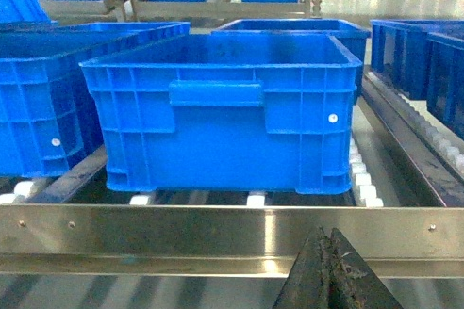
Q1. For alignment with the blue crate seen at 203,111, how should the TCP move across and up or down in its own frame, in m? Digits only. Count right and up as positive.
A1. (-0.111, -0.101)

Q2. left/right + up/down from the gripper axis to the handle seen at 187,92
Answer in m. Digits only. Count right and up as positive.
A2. (-0.124, -0.075)

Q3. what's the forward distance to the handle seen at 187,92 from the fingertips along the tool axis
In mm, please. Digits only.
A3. 311

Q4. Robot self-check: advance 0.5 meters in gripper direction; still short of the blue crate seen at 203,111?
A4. No

